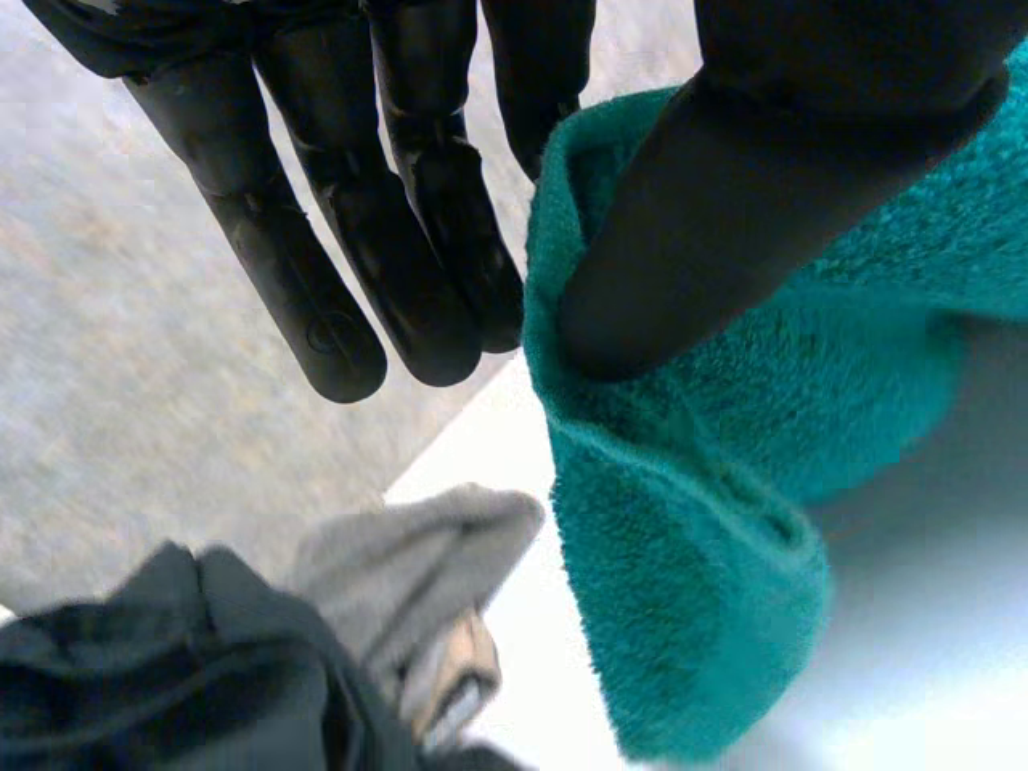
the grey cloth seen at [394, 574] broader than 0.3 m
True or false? False.
